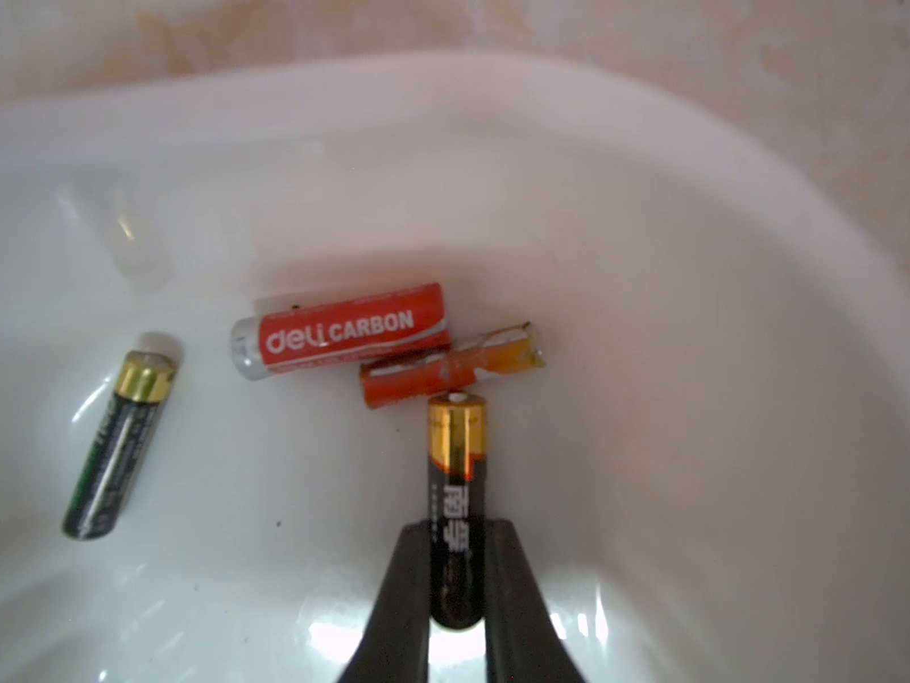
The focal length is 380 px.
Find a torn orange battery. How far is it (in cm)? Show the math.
Location: (451, 365)
Edge pixels: (362, 388), (539, 344)
Size in the image = sqrt((539 - 362)^2 + (388 - 344)^2) = 182 px
Real size: about 4.2 cm
Distance from the camera = focal length * real size / size in the image = 380 * 4.2 / 182 = 8.8 cm
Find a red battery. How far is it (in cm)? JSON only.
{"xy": [340, 337], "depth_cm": 8.6}
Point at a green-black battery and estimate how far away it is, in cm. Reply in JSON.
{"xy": [118, 456], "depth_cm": 9.0}
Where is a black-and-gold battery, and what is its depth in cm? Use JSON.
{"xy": [456, 473], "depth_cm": 8.7}
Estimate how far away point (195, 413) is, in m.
0.095
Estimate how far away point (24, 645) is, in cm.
9.2
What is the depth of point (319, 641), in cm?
10.1
